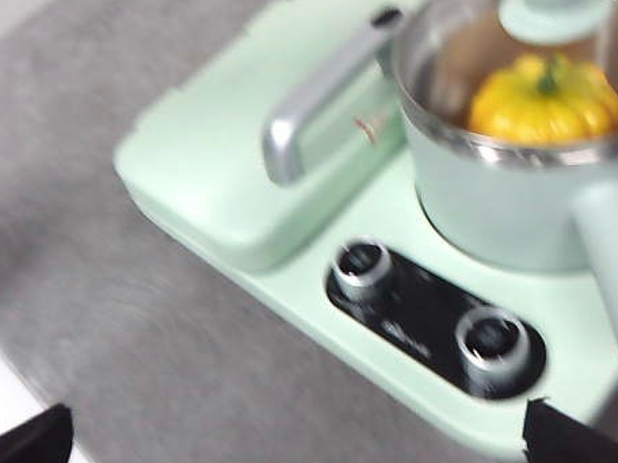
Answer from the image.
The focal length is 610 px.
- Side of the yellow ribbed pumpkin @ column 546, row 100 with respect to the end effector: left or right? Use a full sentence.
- The lateral correction needed for the yellow ribbed pumpkin @ column 546, row 100 is to the right.
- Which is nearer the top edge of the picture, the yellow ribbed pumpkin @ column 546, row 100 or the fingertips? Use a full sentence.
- The yellow ribbed pumpkin @ column 546, row 100 is closer to the top edge than the fingertips.
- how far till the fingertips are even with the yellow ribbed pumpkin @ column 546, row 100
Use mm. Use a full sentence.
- The along-axis distance from the fingertips to the yellow ribbed pumpkin @ column 546, row 100 works out to 241 mm.
